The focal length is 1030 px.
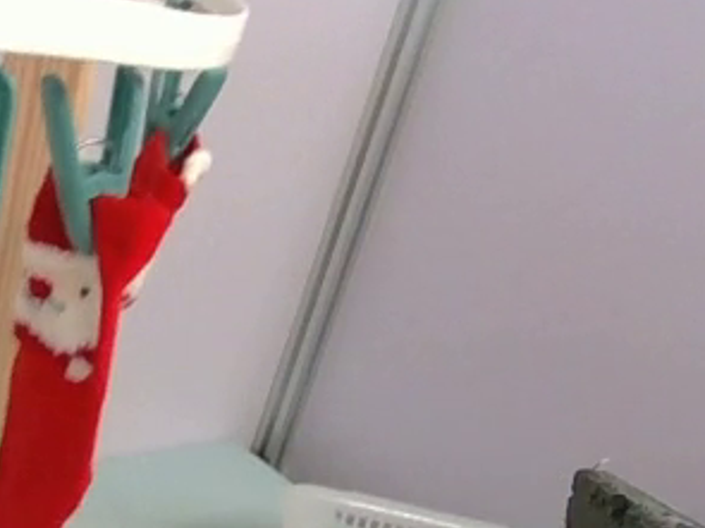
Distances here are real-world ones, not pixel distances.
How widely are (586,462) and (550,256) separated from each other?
0.602 ft

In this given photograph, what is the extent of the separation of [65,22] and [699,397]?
71.9 centimetres

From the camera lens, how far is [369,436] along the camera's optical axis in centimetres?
104.3

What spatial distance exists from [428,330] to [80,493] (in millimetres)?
690

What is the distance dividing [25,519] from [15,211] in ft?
0.867

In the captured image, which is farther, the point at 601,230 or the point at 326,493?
the point at 601,230

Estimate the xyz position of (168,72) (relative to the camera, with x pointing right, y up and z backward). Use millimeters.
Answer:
(-54, 55, -304)

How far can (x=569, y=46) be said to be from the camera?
0.927m

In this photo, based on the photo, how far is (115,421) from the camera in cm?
93.1

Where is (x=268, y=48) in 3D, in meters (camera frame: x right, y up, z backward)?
(-0.073, 0.180, -0.891)

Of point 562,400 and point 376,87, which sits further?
point 376,87

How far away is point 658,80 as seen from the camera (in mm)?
880

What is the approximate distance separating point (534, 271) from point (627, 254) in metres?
0.087

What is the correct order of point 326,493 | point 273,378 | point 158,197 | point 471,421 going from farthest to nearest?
1. point 273,378
2. point 471,421
3. point 326,493
4. point 158,197

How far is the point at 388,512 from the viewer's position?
802mm

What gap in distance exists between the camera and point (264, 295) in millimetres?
1016

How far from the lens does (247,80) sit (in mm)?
885

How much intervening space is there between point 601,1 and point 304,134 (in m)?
0.278

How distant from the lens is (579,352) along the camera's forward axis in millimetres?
910

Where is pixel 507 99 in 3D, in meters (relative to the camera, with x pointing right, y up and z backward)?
(0.138, 0.146, -0.961)

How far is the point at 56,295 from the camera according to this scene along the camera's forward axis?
32.0cm

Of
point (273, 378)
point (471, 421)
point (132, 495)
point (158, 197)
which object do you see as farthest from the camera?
point (273, 378)

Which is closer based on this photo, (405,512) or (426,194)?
(405,512)
